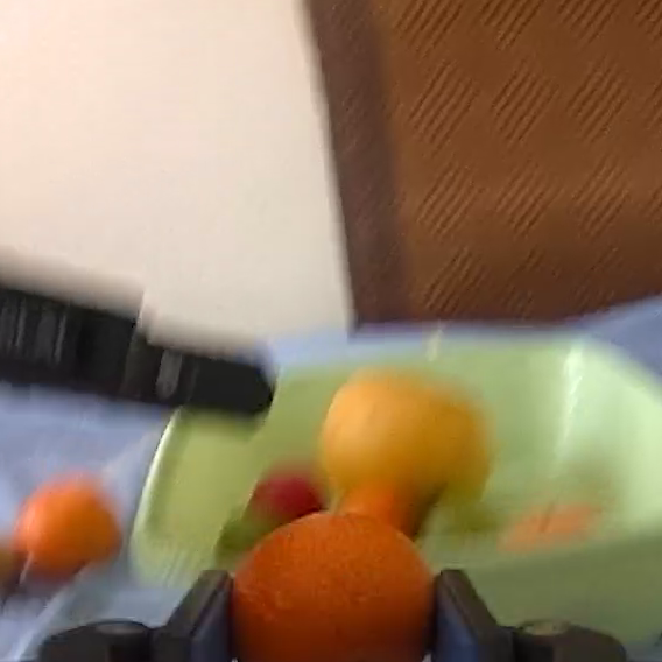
Compared with the small orange fruit at (331,603), the green basket at (583,423) sits to the right in the photo.
Left/right direction to push the green basket at (583,423) to the yellow fruit at (389,429): left.
depth from camera, the small orange fruit at (331,603) vs the green basket at (583,423): closer
The vertical direction in the picture that takes the small orange fruit at (331,603) to the yellow fruit at (389,429) is up.
toward the yellow fruit at (389,429), the camera-relative depth direction for the small orange fruit at (331,603): farther
Toward the small orange fruit at (331,603), the green basket at (583,423) must move in the image in this vertical direction: down.
